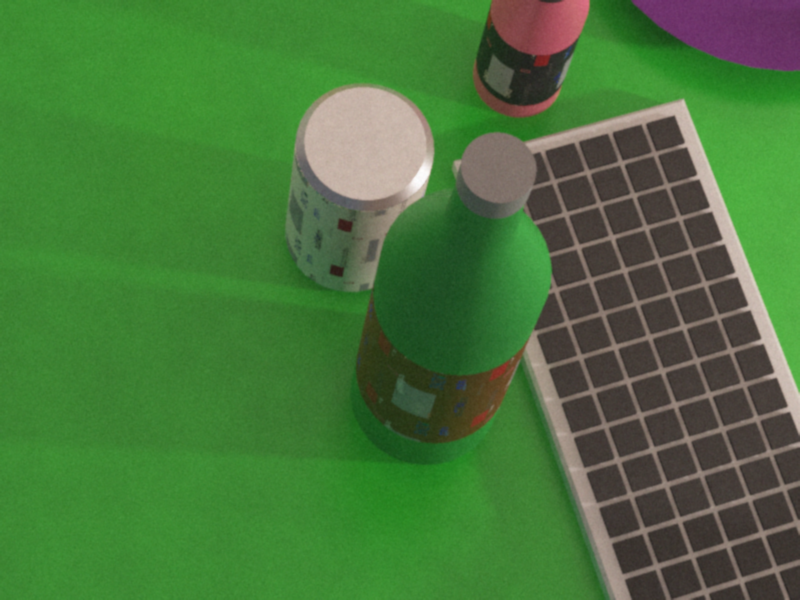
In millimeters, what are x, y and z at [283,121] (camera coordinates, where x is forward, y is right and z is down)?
(1277, -62, -94)

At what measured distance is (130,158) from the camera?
1263 millimetres

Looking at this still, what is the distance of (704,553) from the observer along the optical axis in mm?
1204

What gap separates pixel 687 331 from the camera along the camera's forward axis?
1.243 m

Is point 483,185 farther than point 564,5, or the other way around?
point 564,5

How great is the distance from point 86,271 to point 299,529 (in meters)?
0.174

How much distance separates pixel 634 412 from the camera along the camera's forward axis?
1.223m

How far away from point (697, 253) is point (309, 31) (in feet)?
0.786

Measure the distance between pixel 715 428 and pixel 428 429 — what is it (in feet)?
0.524

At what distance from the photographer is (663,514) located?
47.48 inches

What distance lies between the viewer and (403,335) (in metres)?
1.061

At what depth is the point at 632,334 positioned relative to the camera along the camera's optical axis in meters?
1.236

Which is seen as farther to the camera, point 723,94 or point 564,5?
point 723,94

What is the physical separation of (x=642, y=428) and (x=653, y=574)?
2.96 inches

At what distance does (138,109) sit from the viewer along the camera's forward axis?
127.2 cm

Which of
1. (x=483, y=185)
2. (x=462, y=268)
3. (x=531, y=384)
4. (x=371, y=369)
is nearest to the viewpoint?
(x=483, y=185)

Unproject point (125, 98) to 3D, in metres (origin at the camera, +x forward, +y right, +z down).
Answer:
(1.274, -0.145, -0.106)
